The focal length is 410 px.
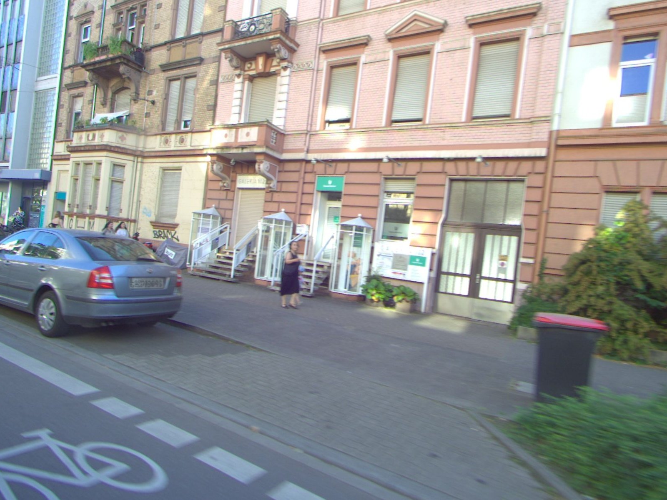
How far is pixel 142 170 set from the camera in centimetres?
1837

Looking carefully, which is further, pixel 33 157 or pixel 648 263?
pixel 33 157

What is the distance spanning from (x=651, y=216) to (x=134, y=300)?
35.6ft

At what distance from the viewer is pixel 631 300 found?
8.47m

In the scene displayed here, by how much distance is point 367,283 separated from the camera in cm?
1178

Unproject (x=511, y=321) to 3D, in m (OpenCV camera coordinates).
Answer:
(4.54, 1.76, 10.64)

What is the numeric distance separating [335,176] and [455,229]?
4.24m

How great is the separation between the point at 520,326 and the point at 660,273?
2.73 metres

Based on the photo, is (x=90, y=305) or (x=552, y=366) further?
(x=90, y=305)

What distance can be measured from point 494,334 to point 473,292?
2.17m

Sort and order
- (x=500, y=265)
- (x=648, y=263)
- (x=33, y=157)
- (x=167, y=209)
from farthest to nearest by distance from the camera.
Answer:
(x=33, y=157) → (x=167, y=209) → (x=500, y=265) → (x=648, y=263)

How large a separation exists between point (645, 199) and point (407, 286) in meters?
5.94

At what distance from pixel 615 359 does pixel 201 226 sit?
12.8 metres

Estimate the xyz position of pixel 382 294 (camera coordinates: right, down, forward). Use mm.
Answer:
(1353, 1211, 11575)

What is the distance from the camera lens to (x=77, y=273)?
5260 millimetres

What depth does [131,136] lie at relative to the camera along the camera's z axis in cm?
1828

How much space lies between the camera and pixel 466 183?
11.9 meters

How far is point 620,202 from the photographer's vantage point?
10.2 metres

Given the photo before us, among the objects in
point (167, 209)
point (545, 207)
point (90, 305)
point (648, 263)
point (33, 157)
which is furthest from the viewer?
point (33, 157)

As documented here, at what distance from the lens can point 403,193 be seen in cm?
1281

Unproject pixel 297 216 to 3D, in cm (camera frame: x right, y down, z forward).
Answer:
(-124, -109, 1417)

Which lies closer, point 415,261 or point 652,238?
point 652,238

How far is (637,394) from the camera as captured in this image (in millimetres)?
5866
